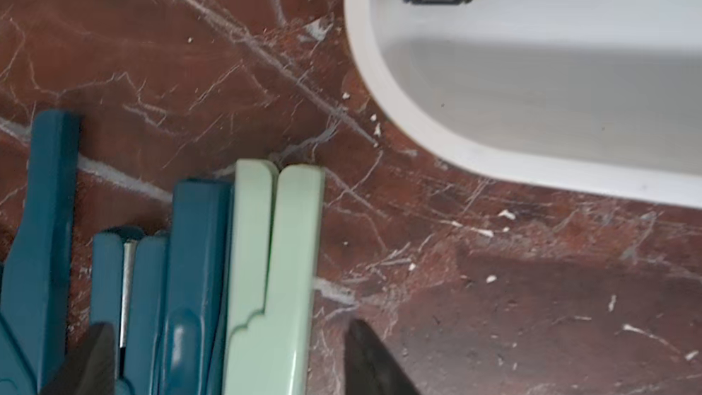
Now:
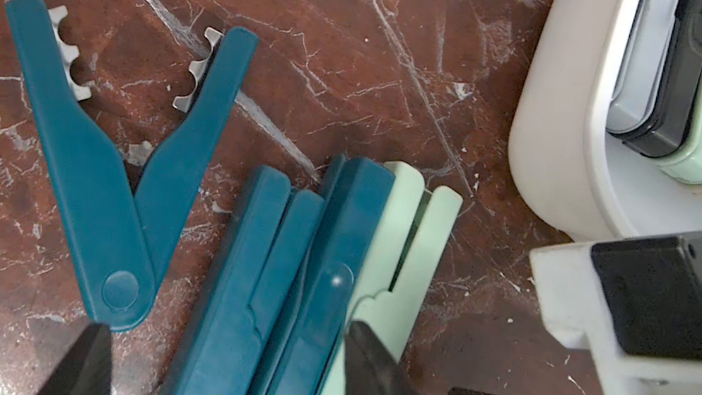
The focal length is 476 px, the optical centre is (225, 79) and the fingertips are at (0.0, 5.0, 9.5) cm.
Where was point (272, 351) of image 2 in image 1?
out of view
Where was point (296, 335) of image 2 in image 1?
out of view
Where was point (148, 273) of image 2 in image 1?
[23, 375]
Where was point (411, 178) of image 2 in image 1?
[253, 176]
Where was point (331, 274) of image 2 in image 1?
[173, 325]
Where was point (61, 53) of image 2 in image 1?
out of view
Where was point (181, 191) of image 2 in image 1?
[36, 288]
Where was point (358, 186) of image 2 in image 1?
[177, 219]
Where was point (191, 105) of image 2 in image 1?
[26, 205]
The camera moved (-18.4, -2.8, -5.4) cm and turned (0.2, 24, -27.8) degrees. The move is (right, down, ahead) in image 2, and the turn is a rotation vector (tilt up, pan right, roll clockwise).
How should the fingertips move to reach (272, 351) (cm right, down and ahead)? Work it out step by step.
In image 1: out of view, so can't triangulate
Depth by eye ≈ 21.1 cm
Right of the camera ≈ 2.1 cm
Down from the camera ≈ 11.3 cm
Offset = (right, down, depth) − fingertips = (2.1, 11.3, 21.1) − (0.0, 5.0, 9.5) = (2.1, 6.3, 11.6) cm
Between the fingers? no
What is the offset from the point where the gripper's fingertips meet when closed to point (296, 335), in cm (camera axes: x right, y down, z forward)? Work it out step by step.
In image 1: out of view, so can't triangulate
Depth by eye ≈ 21.1 cm
Right of the camera ≈ 3.1 cm
Down from the camera ≈ 10.6 cm
Offset = (right, down, depth) − fingertips = (3.1, 10.6, 21.1) − (0.0, 5.0, 9.5) = (3.1, 5.6, 11.6) cm
Between the fingers? no
